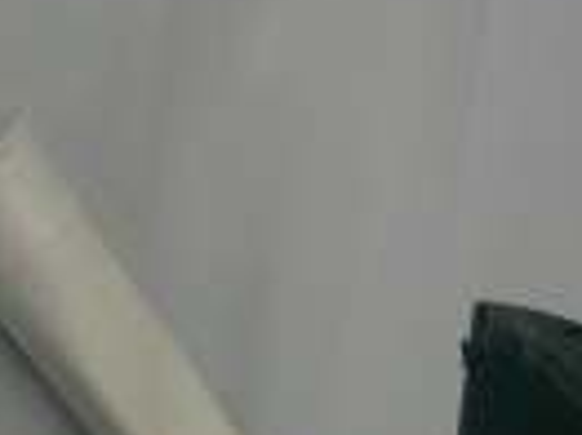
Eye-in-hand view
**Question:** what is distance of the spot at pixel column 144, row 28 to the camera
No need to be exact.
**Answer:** 19 centimeters.

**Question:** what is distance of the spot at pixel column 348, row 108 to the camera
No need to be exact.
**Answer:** 22 centimeters.

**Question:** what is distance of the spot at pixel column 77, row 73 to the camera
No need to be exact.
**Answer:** 18 centimeters.

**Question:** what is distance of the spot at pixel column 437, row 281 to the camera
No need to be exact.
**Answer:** 24 centimeters.

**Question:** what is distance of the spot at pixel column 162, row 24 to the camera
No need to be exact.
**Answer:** 19 centimeters.

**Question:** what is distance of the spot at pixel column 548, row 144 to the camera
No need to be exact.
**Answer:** 26 centimeters.

